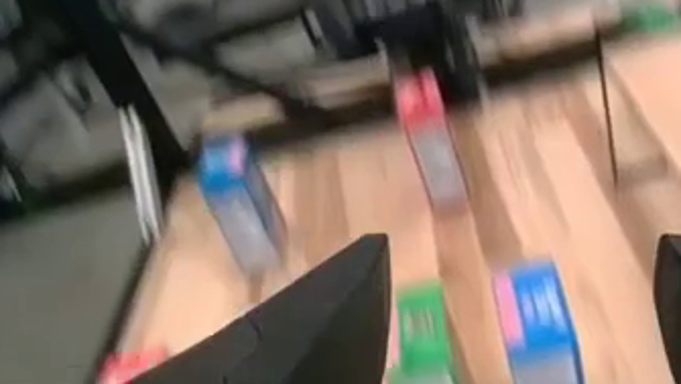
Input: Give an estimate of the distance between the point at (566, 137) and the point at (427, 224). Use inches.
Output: Somewhere around 7.5 inches.
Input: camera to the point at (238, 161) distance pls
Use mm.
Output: Close to 656 millimeters.
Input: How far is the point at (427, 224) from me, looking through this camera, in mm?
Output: I'd say 674 millimeters.
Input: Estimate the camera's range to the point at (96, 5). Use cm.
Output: Somewhere near 77.0 centimeters.
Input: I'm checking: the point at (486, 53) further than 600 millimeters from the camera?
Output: yes
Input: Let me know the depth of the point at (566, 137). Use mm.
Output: 705 millimeters.
